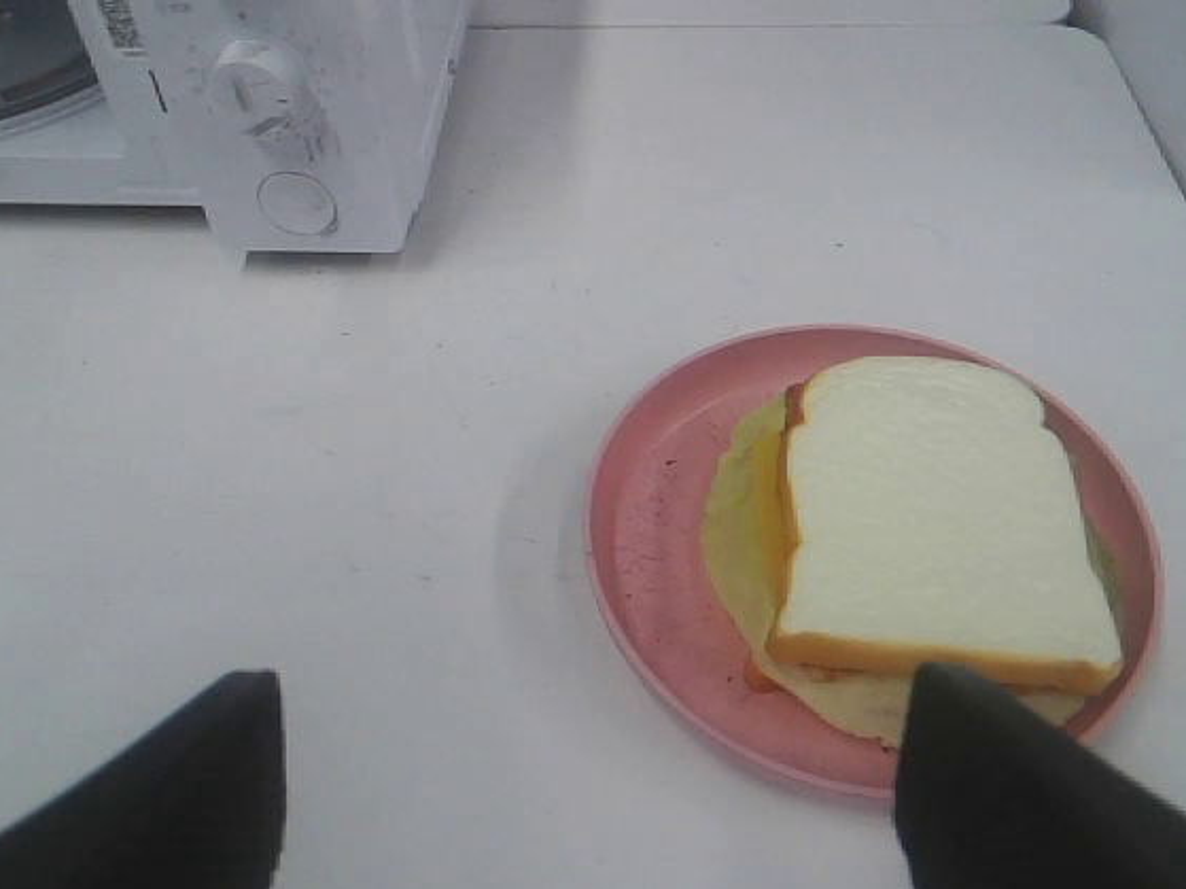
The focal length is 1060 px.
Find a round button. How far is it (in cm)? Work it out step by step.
Pixel: (298, 202)
Edge pixels: (259, 203), (334, 203)
Span in the image = 334 - 259 = 75 px
True span ≈ 3.5 cm
Distance from the camera = focal length · true span / span in the image = 1060 · 3.5 / 75 = 49.5 cm
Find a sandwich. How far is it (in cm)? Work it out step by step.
Pixel: (896, 525)
Edge pixels: (711, 575), (1087, 522)
Span in the image = √((1087 - 711)² + (575 - 522)²) = 380 px
True span ≈ 13.1 cm
Distance from the camera = focal length · true span / span in the image = 1060 · 13.1 / 380 = 36.5 cm
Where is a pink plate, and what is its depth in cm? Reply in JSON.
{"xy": [669, 624], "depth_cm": 40.1}
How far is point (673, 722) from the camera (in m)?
0.381
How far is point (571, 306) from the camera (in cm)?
52.3
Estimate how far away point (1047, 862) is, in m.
0.089
